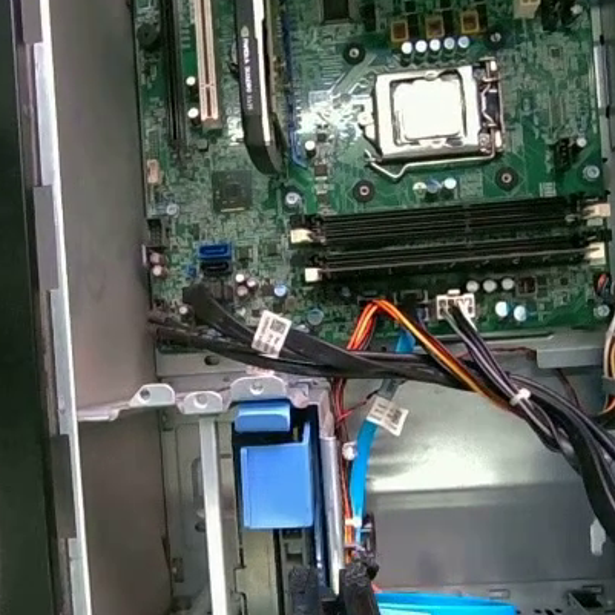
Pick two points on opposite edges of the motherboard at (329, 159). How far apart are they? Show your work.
Actual size: about 24.3 cm
Opposite edges: (145, 162), (602, 155)
Size in the image = sqrt((602 - 145)^2 + (162 - 155)^2) = 457 px
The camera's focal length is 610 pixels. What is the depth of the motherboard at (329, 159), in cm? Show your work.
Distance from the camera = focal length * actual size / size in the image = 610 * 24.3 / 457 = 32.4 cm
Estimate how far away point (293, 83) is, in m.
0.328
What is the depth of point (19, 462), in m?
0.178
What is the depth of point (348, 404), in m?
0.295
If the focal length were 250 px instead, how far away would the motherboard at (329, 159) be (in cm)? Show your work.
Distance from the camera = focal length * actual size / size in the image = 250 * 24.3 / 457 = 13.3 cm
